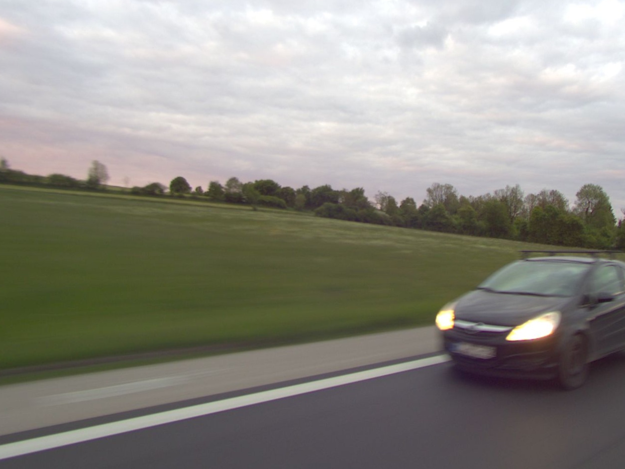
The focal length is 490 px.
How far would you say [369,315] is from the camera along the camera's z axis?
32.8 feet

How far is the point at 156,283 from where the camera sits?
15.6 m

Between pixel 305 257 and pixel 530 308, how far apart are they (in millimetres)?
23530

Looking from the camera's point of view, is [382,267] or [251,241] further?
[251,241]

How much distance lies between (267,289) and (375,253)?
19953 millimetres

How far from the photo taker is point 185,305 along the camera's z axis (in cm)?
1369

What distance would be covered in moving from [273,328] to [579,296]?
4.82 m

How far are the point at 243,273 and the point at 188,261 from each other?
2.33m

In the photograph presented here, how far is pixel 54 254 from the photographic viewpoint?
2106 centimetres

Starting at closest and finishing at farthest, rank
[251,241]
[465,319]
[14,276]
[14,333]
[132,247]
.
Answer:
[465,319] → [14,333] → [14,276] → [132,247] → [251,241]

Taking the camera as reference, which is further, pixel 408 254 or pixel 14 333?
pixel 408 254

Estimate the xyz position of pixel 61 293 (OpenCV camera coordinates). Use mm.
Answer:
(-6279, 1435, 12915)

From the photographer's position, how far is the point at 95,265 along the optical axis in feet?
57.4

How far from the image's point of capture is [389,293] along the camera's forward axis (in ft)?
58.0

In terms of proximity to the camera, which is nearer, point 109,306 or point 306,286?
point 109,306

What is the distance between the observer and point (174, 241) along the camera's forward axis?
2909cm

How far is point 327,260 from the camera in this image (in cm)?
2692

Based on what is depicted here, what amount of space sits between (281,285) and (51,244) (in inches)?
477

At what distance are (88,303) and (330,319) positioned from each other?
6575 millimetres

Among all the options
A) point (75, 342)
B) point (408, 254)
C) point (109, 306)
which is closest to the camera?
point (75, 342)

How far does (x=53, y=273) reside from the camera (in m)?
15.7

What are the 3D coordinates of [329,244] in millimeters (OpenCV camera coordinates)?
(1439, 797, 41364)

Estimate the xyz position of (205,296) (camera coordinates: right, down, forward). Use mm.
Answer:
(-3117, 1758, 14710)
